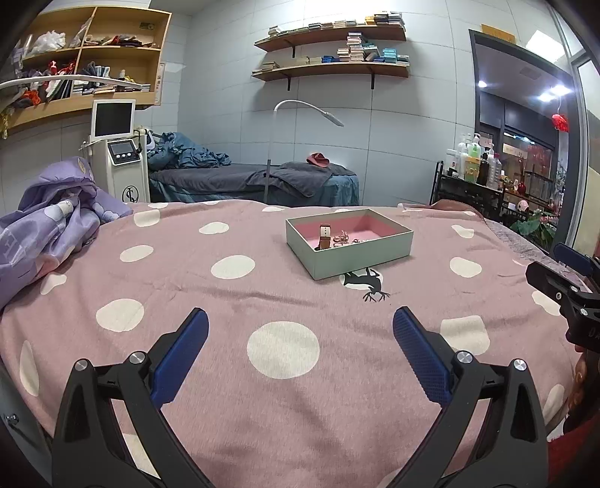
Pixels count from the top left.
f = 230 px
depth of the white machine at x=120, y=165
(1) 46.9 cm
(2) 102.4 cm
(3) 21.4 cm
(2)
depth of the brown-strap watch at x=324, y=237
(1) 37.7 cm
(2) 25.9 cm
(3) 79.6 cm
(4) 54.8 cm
(1)
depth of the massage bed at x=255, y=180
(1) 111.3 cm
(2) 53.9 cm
(1)
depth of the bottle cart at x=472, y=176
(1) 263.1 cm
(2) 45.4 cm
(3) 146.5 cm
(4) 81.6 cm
(4)
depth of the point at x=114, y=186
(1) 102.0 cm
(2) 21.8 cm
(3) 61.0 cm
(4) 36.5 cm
(1)
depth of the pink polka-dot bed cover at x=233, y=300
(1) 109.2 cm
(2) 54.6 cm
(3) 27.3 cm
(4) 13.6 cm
(3)
